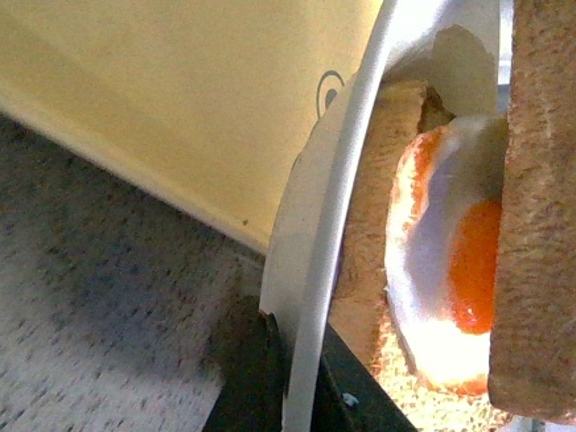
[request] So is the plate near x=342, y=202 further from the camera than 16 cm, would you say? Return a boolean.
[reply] False
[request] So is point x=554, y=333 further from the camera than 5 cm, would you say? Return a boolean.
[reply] True
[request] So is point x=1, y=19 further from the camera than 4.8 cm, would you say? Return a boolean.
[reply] True
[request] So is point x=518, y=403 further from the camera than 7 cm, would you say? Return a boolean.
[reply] True
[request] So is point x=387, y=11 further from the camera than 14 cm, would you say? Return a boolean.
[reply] False
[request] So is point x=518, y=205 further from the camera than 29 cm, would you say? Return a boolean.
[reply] False
